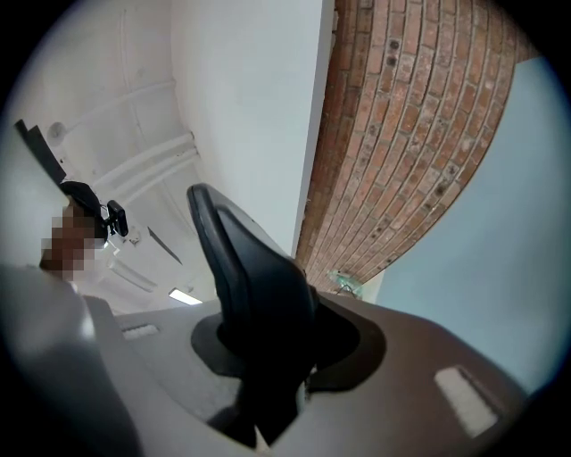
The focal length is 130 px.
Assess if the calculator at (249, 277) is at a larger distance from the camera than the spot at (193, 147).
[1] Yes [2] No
2
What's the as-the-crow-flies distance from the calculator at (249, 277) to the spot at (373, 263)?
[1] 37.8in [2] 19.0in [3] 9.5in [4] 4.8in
1
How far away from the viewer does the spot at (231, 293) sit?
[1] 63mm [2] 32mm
1
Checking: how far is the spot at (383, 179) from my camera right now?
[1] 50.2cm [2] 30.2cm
1
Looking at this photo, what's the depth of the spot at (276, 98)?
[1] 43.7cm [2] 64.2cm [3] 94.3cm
1
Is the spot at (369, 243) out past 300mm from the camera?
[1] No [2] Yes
2
